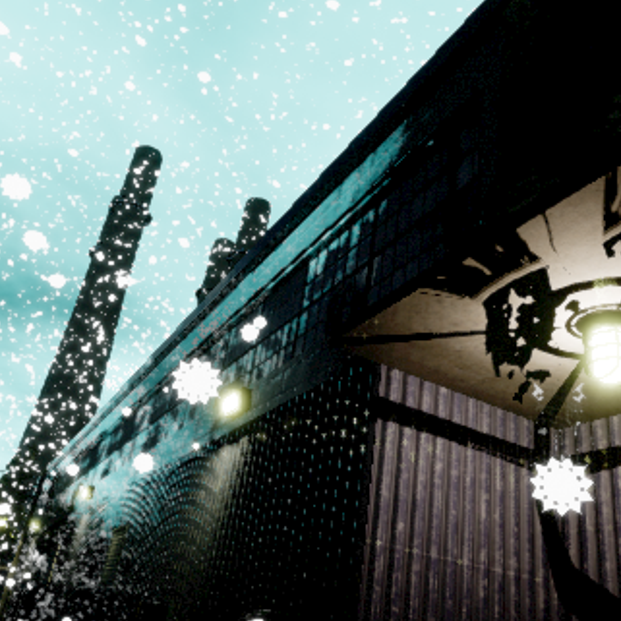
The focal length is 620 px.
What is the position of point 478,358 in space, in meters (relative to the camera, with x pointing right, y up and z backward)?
(1.26, -0.37, -4.60)

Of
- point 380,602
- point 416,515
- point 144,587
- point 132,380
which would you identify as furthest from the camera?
point 132,380

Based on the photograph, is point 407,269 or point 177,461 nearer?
point 407,269

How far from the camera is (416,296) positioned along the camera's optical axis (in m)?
3.96

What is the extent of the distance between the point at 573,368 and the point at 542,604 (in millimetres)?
1990

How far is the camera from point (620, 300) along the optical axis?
3.67 metres

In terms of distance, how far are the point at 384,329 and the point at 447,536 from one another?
1701mm

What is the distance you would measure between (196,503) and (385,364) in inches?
158

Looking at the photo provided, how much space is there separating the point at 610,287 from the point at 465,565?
94.7 inches

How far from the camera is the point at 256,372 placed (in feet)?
25.8

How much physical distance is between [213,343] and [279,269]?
8.64 ft

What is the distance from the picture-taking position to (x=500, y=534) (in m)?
4.89

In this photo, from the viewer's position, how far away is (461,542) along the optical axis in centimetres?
467

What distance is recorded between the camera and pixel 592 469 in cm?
517

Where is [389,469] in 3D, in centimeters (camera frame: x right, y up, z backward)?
(60, -121, -459)

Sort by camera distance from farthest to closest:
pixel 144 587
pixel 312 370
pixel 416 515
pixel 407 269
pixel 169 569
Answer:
pixel 144 587
pixel 169 569
pixel 312 370
pixel 407 269
pixel 416 515

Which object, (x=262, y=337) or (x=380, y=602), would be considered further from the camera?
(x=262, y=337)

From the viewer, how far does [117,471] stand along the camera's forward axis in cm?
1284

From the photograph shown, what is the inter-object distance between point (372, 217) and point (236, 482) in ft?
10.6

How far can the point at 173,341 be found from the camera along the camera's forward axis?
11.7 m

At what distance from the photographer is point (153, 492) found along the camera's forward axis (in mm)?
9687

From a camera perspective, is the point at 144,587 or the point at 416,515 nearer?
the point at 416,515

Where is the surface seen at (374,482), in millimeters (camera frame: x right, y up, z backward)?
(472, -1281, -4478)
